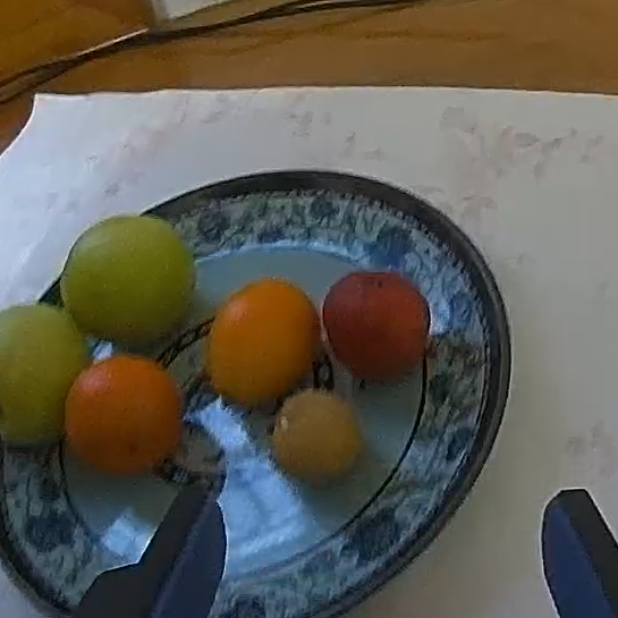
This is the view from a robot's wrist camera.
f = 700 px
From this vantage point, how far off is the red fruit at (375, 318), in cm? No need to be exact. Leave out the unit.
19
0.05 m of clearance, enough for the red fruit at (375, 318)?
Yes.
